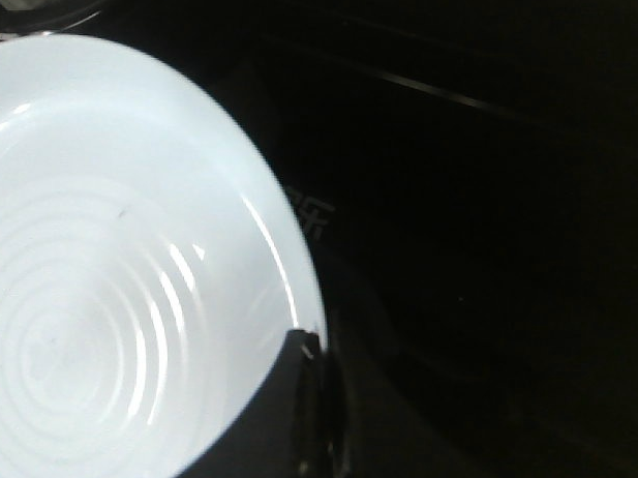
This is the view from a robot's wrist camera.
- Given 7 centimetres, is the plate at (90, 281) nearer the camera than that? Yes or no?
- No.
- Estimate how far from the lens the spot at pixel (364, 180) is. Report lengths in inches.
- Around 7.9 inches.
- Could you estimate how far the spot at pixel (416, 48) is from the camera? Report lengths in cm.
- Around 21.2 centimetres.
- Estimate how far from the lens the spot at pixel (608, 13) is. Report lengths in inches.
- Around 7.7 inches.
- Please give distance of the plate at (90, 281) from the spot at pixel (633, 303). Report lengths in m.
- Around 0.164 metres.
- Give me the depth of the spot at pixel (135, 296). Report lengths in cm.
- Around 13.9 centimetres.
